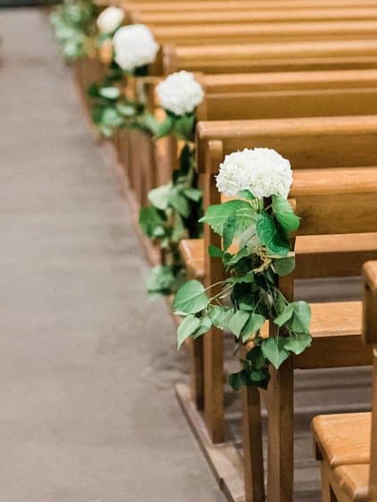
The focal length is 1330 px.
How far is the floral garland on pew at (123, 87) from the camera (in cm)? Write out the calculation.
Endpoints: (126, 24), (121, 129)
Real span: about 34.3 cm
Apparent span = sqrt((126 - 121)^2 + (129 - 24)^2) = 105 px
Distance from the camera = focal length * real span / apparent span = 1330 * 34.3 / 105 = 434.5 cm
